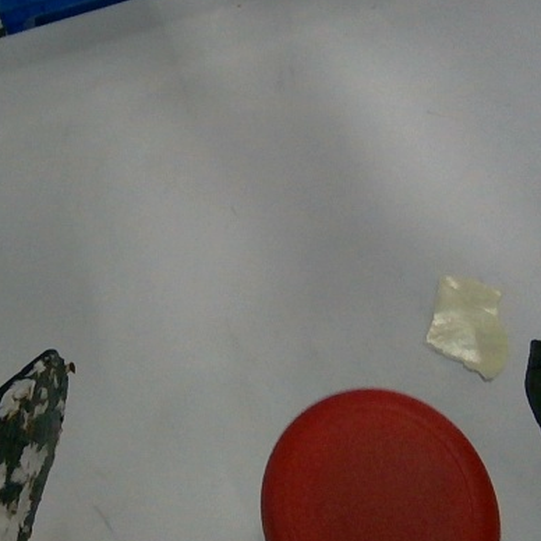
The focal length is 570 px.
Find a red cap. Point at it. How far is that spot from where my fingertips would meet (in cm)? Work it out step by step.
Where the fingertips would meet: pixel (301, 366), depth ≈ 10.0 cm
Red cap: pixel (374, 478), depth ≈ 8.9 cm
Ahead = object depth − fingertip depth = 8.9 − 10.0 = -1.1 cm
Right of the fingertips ≈ 1.1 cm
Down from the fingertips ≈ 1.6 cm
Total distance = √(ahead² + right² + down²) = √((-1.1)² + 1.1² + 1.6²) = 2.2 cm
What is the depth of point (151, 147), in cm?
24.5
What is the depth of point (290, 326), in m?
0.190
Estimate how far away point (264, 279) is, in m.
0.201
